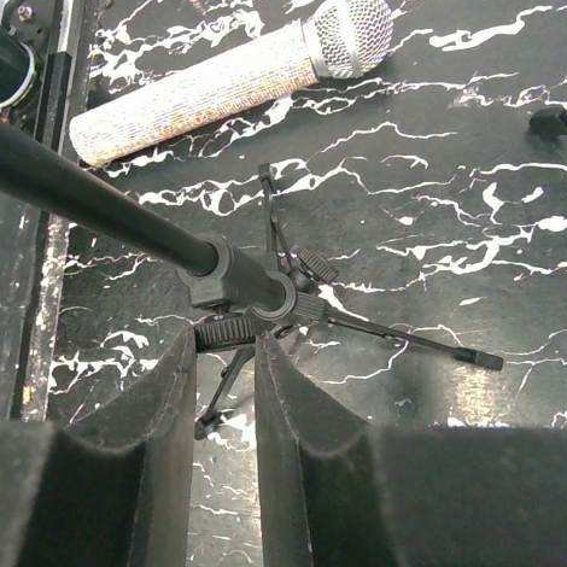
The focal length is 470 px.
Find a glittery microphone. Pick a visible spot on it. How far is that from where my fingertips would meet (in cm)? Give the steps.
Where the fingertips would meet: at (227, 345), depth ~ 14.9 cm
Glittery microphone: at (343, 41), depth ~ 27.9 cm
Ahead = object depth - fingertip depth = 27.9 - 14.9 = 13.0 cm
Right of the fingertips ~ 6.7 cm
Down from the fingertips ~ -16.3 cm
Distance = sqrt(ahead**2 + right**2 + down**2) = sqrt(13.0**2 + 6.7**2 + (-16.3)**2) = 21.9 cm
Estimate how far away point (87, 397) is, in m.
0.34
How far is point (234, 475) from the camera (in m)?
0.29
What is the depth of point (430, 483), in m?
0.03
